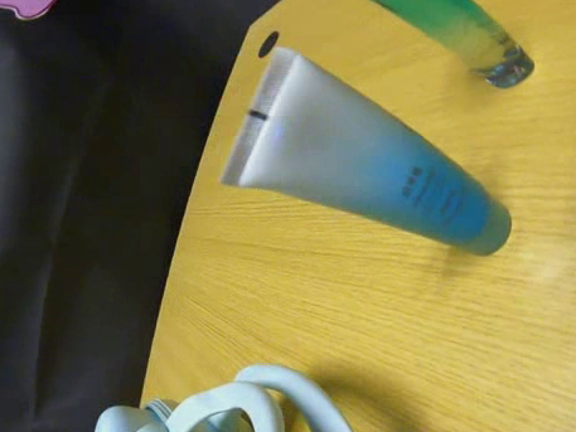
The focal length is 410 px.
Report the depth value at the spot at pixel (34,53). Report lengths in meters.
0.525 meters
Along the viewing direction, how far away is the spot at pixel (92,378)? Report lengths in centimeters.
51.8 centimeters
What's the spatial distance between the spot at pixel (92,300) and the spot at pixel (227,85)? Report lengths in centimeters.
43.6 centimeters
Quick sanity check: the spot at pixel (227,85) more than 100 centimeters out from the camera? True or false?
false
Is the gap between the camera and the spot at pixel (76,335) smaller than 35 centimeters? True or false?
false
